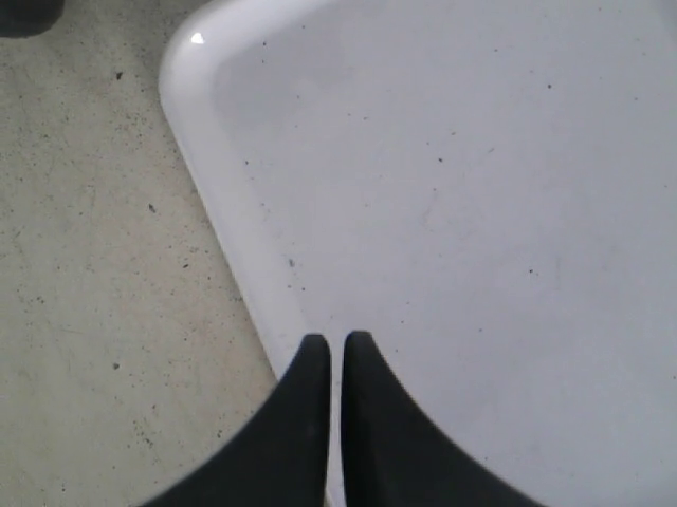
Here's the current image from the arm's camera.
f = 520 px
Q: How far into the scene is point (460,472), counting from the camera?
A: Depth: 0.066 metres.
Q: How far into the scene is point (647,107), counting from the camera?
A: Depth: 0.184 metres.
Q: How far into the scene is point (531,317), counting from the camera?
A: Depth: 0.189 metres.
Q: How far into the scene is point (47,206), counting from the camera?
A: Depth: 0.236 metres.
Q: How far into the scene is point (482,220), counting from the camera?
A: Depth: 0.194 metres.
